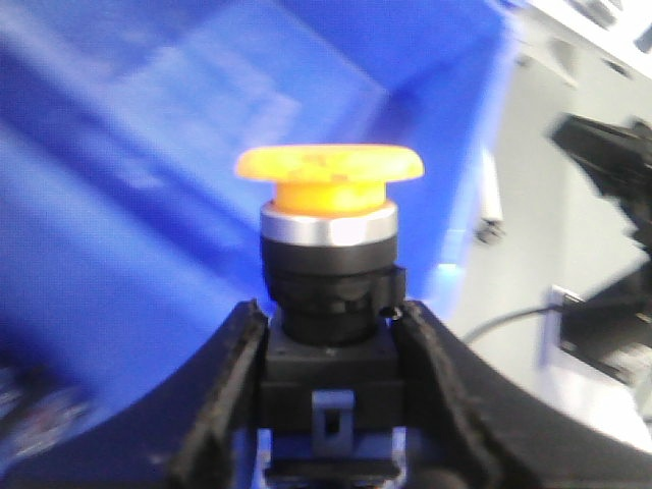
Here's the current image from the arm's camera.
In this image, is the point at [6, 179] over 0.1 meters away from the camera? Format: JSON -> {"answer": true}
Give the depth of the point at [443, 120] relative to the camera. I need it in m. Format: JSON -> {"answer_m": 0.489}
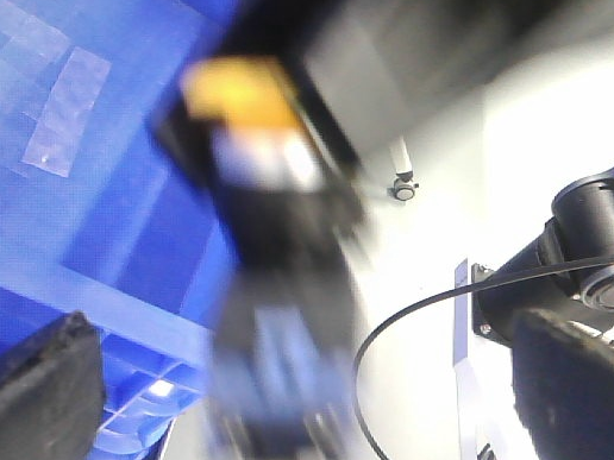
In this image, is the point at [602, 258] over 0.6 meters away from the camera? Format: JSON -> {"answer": false}
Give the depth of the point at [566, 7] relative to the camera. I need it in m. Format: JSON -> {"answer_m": 0.117}
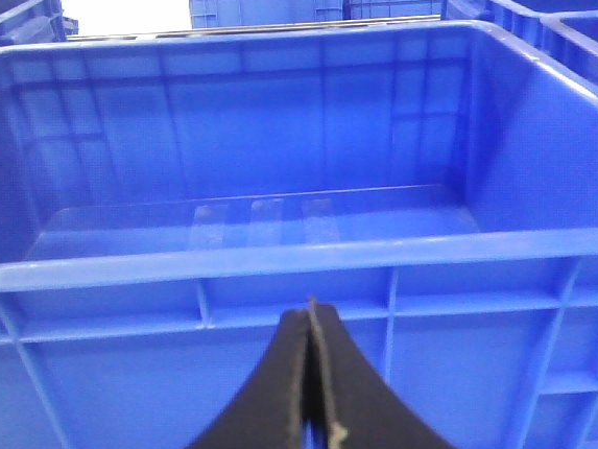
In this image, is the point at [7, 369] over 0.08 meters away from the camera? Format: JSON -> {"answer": true}
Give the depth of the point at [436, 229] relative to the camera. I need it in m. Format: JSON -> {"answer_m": 0.438}
